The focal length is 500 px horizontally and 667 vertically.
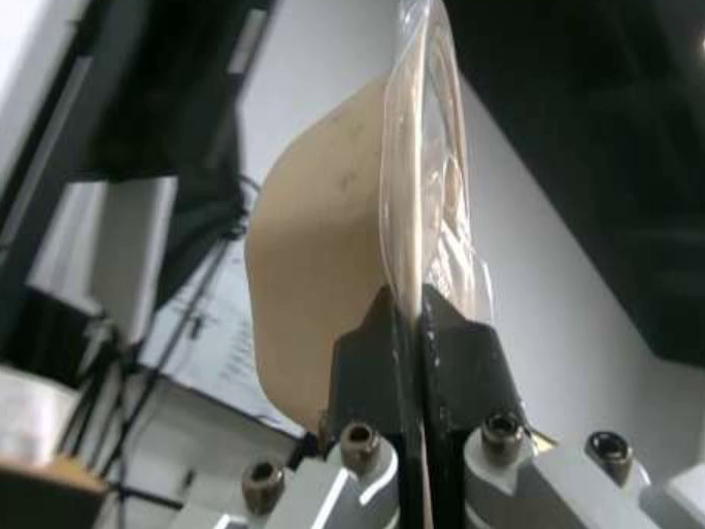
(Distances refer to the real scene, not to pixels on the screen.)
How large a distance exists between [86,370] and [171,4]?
1.498m

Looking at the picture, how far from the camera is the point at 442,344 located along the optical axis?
11.8 cm

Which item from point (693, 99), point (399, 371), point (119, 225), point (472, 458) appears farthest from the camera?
point (693, 99)

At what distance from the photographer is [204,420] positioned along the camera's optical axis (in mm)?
2873

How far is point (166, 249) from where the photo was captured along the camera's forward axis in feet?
4.098

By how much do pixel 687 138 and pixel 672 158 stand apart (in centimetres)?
15.8

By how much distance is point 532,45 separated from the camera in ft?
11.250

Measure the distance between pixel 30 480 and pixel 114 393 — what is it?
5.286ft

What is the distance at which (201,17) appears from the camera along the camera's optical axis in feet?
2.638

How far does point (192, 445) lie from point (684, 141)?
12.614ft

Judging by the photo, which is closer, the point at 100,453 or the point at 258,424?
the point at 100,453

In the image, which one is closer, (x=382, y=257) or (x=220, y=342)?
(x=382, y=257)

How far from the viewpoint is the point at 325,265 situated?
6.50 inches

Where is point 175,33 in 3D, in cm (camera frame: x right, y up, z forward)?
(-28.7, 28.2, 82.8)

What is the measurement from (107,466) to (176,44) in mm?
1712

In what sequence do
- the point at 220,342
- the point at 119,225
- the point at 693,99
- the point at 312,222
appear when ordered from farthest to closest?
the point at 693,99, the point at 220,342, the point at 119,225, the point at 312,222

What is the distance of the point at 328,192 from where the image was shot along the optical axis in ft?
0.539

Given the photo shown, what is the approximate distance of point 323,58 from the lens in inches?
122.50

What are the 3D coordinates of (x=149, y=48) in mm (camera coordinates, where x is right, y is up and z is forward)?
(-322, 257, 810)

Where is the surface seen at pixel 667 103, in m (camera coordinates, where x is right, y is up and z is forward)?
(2.281, 0.874, 3.579)

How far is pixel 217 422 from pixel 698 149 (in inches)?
148.50

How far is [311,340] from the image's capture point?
0.581 feet

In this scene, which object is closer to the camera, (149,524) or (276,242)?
(276,242)
